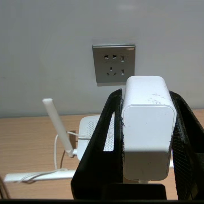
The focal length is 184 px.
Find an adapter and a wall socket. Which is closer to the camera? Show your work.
Adapter: at (148, 133), depth ≈ 9.2 cm
Wall socket: at (114, 64), depth ≈ 37.4 cm
Comparison: 9.2 < 37.4
Answer: adapter
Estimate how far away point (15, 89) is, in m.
0.391
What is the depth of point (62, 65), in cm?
36.7
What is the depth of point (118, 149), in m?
0.080
